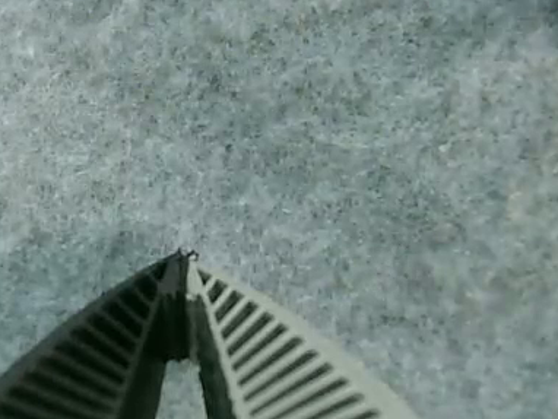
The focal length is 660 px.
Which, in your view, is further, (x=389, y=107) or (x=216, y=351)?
(x=389, y=107)

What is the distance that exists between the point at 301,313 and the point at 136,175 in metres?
0.046

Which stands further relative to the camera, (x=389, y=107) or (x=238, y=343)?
(x=389, y=107)

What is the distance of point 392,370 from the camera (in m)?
0.140

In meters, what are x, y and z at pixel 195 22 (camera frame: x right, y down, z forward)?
(-0.019, -0.042, 0.144)

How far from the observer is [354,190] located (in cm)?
14.2

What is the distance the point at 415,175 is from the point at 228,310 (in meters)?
0.053

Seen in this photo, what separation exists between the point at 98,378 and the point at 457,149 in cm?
8.7

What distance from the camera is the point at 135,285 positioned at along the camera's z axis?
118 millimetres

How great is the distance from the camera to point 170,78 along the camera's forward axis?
143 millimetres

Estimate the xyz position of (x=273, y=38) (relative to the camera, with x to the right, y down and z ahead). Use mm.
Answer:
(-1, -38, 144)

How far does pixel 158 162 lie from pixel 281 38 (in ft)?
0.126

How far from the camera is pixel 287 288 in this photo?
0.141m

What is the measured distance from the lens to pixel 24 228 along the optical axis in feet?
0.465

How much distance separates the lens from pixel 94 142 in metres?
0.143

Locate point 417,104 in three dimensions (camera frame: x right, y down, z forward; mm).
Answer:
(29, -23, 143)

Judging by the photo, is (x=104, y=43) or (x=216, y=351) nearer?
(x=216, y=351)

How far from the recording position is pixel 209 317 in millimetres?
109

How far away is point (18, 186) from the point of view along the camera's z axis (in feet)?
0.467

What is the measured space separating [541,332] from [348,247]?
4.2 centimetres

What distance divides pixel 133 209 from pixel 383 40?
6.6 centimetres
